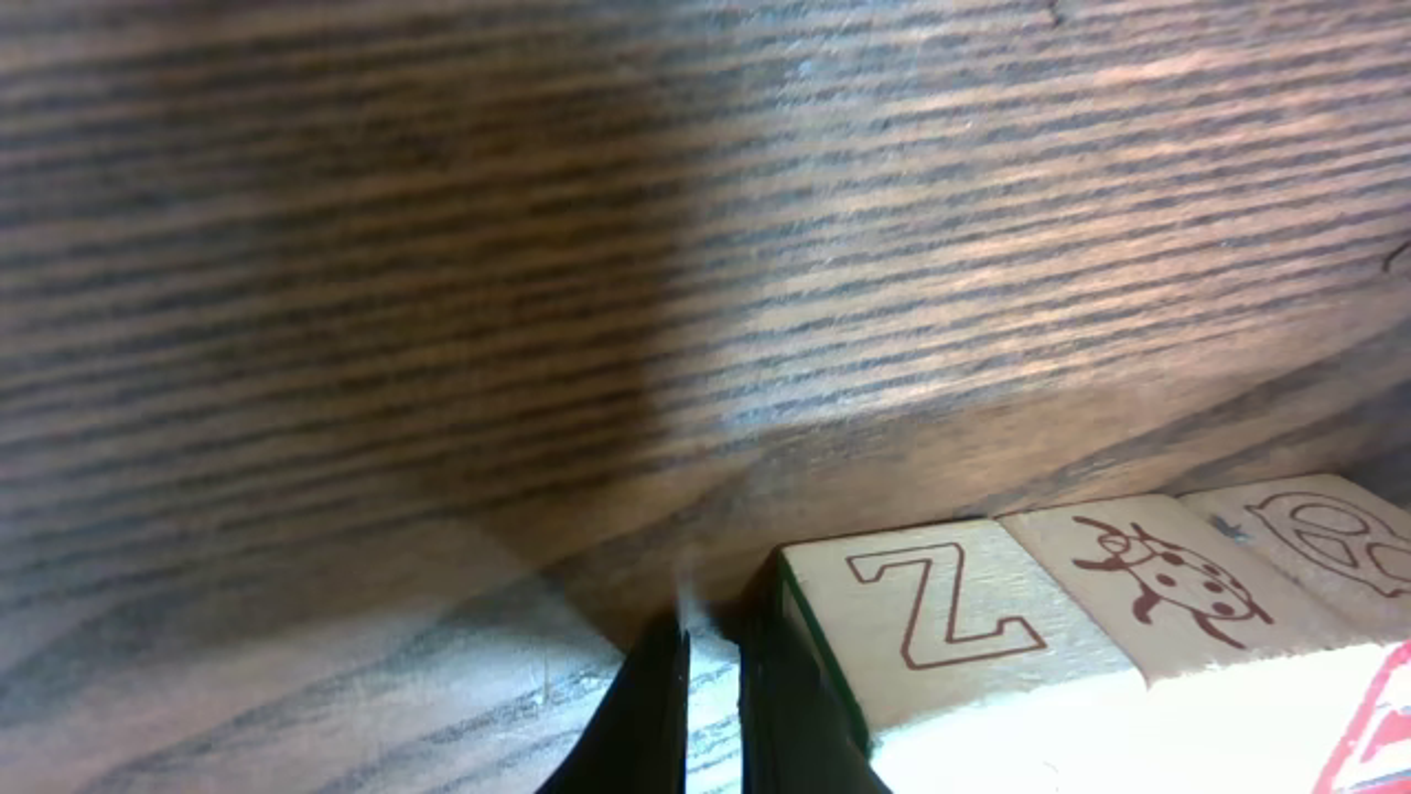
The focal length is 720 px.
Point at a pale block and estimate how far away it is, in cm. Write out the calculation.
Location: (993, 687)
Opposite edges: (819, 658), (1126, 655)
Size in the image = √((1126 - 819)² + (658 - 655)²) = 307 px
True size ≈ 3.2 cm
Distance from the camera = focal length × true size / size in the image = 720 × 3.2 / 307 = 7.5 cm
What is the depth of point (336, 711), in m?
0.09
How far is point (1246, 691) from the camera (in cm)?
7.6
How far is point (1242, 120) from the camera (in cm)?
8.0
